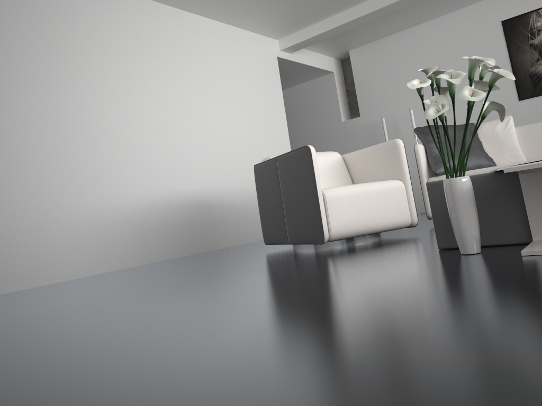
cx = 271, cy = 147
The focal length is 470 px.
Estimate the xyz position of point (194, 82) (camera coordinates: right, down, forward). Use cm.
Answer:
(-79, -67, 482)

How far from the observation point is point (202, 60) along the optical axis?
4974mm

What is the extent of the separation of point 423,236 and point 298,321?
1.98 meters

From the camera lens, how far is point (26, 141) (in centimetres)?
339

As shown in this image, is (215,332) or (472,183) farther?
(472,183)

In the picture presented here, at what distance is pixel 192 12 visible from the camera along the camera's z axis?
4992mm

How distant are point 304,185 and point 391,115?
395cm

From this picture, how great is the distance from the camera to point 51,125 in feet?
11.7

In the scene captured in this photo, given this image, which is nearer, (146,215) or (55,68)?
(55,68)

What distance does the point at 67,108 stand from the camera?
12.1 ft

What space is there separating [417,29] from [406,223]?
13.1 feet

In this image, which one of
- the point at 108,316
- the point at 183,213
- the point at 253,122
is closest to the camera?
the point at 108,316

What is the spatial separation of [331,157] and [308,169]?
33.0 inches

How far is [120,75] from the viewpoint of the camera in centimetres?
414

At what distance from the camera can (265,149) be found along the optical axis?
550 centimetres

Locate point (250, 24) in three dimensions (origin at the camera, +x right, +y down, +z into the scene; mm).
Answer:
(-241, -1451, 5510)

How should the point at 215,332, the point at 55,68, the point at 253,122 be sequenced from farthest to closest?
1. the point at 253,122
2. the point at 55,68
3. the point at 215,332

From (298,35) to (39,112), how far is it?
3411 millimetres

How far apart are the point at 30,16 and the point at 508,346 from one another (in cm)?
386

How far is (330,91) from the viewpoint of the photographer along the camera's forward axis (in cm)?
718

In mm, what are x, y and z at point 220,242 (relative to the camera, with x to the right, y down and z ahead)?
(-504, 957, 4649)

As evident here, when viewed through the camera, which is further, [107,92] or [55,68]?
[107,92]

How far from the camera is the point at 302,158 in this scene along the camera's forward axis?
2.93m
